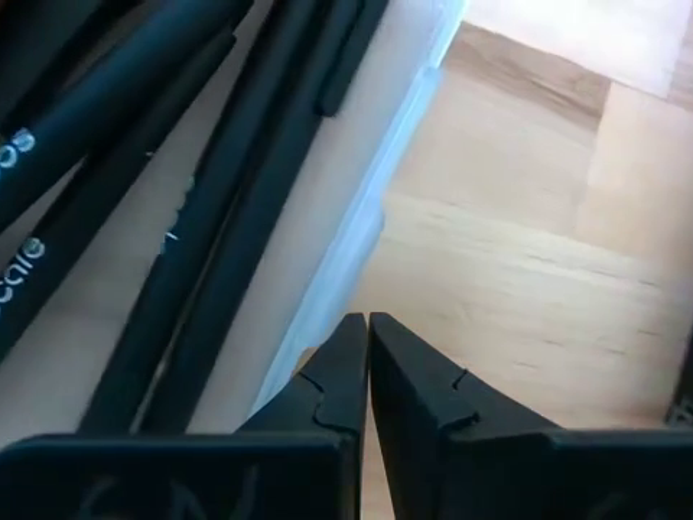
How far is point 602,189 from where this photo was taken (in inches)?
5.21

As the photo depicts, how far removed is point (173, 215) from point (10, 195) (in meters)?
0.032

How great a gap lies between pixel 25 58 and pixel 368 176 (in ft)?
0.252

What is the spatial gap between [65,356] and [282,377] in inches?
1.94

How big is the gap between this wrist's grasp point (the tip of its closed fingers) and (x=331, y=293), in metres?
0.016

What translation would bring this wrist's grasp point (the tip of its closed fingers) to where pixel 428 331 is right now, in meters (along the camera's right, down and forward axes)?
(0.014, 0.000, 0.014)

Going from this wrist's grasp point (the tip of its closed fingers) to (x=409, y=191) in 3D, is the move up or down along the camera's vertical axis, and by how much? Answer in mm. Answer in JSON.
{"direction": "up", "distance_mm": 35}

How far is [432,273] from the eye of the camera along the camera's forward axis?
12.2 cm

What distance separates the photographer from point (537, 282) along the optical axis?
130 millimetres

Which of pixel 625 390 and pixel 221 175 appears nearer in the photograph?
pixel 221 175

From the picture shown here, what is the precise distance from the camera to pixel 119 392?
0.337ft

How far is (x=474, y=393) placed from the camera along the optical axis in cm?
6.9

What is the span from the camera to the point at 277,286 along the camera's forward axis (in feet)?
0.364

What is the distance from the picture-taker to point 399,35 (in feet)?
0.368

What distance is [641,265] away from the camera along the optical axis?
138 mm

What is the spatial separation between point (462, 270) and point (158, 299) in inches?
2.98

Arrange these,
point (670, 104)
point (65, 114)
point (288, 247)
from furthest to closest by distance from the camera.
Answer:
1. point (670, 104)
2. point (288, 247)
3. point (65, 114)

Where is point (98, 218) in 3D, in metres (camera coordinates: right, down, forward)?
(-0.053, -0.009, 0.099)

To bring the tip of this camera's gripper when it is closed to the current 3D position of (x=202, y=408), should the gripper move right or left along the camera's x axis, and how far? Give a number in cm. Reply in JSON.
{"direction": "left", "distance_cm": 4.3}

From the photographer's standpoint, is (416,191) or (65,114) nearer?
(65,114)

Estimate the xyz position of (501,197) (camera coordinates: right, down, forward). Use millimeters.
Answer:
(41, -17, 125)

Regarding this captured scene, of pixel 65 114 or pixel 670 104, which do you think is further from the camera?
pixel 670 104

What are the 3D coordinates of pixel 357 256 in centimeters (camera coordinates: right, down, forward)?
(0.3, -0.1, 11.5)

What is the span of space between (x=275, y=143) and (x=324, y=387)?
58 mm

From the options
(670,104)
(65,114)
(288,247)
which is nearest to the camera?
(65,114)

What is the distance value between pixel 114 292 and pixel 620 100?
0.462 feet

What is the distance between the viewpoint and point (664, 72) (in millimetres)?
133
